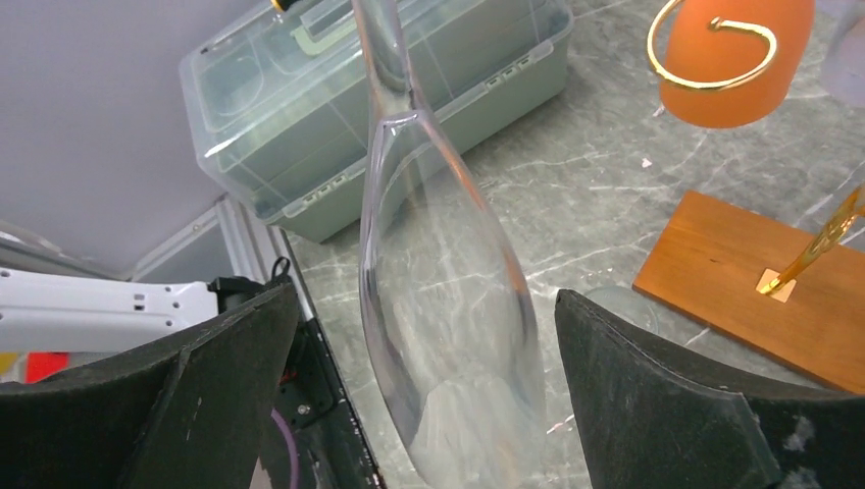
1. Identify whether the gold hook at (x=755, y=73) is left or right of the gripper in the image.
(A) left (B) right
(B) right
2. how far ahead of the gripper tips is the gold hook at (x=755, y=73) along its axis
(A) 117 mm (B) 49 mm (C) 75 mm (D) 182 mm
(C) 75 mm
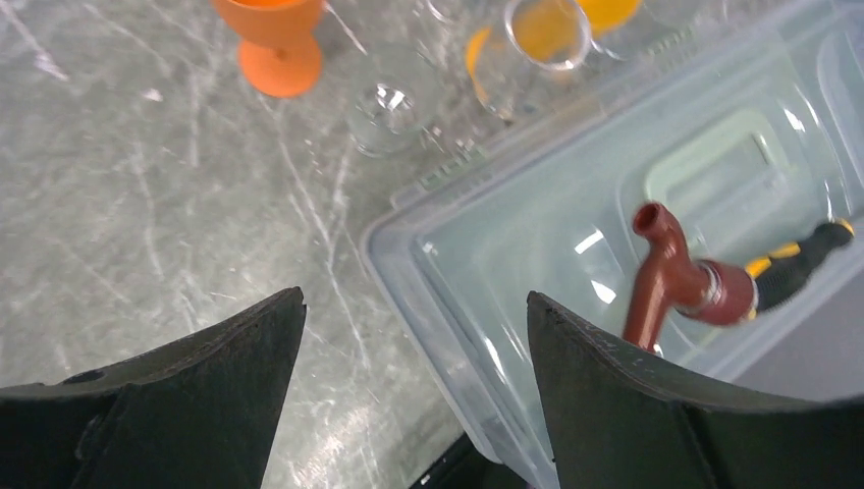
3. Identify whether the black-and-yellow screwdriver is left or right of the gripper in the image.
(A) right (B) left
(A) right
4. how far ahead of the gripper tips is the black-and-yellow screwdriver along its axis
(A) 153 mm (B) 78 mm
(B) 78 mm
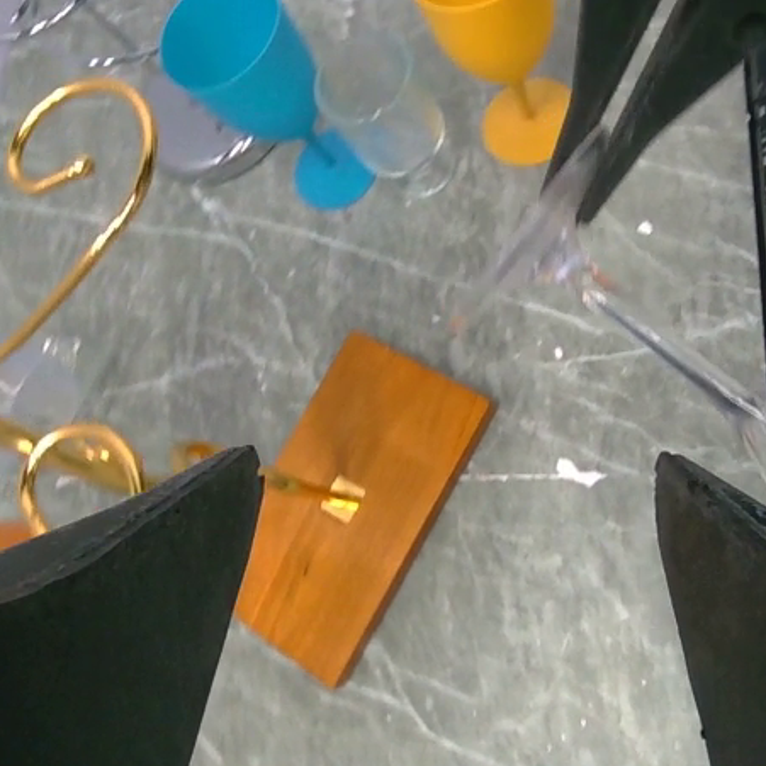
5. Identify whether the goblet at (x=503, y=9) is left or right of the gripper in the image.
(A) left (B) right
(B) right
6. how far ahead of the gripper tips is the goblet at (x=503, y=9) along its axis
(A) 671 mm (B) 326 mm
(B) 326 mm
